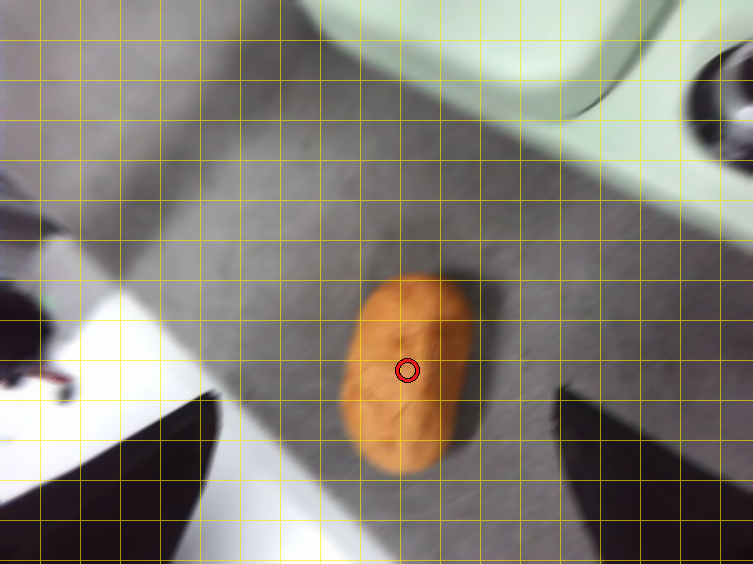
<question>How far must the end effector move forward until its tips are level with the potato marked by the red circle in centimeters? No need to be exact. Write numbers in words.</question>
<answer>Ten centimetres.</answer>
